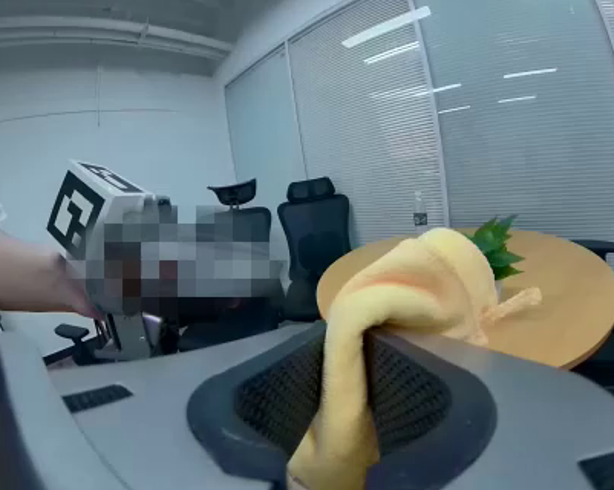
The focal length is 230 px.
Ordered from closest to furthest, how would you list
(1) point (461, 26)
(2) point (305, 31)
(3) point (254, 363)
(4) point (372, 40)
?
(3) point (254, 363) → (1) point (461, 26) → (4) point (372, 40) → (2) point (305, 31)

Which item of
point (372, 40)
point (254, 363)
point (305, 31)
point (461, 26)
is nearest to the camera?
point (254, 363)

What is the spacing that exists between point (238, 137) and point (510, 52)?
2570mm

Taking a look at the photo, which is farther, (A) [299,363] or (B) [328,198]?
(B) [328,198]

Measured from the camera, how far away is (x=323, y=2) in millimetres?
1252

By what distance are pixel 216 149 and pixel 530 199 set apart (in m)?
2.92

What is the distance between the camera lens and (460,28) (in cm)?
79.2

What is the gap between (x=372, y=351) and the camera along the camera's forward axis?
0.10 m

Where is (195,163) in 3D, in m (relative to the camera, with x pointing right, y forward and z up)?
(-1.258, 2.386, 0.860)

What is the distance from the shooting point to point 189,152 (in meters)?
2.34

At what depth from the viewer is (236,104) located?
7.594 ft

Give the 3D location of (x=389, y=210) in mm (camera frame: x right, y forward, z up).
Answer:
(557, 1486, 226)

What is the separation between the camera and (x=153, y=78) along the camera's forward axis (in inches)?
79.50

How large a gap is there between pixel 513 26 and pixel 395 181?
3.946ft

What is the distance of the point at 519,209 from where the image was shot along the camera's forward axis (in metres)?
0.94

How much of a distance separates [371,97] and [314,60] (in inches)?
25.50

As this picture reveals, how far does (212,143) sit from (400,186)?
7.162 ft

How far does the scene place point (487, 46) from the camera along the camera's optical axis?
74.4cm

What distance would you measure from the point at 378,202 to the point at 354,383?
153.9 cm

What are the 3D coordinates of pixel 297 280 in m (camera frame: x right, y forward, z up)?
(-0.064, 1.618, -0.248)

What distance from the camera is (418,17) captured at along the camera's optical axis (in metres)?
0.91

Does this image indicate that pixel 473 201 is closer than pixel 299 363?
No

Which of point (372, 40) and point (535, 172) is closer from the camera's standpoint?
point (535, 172)
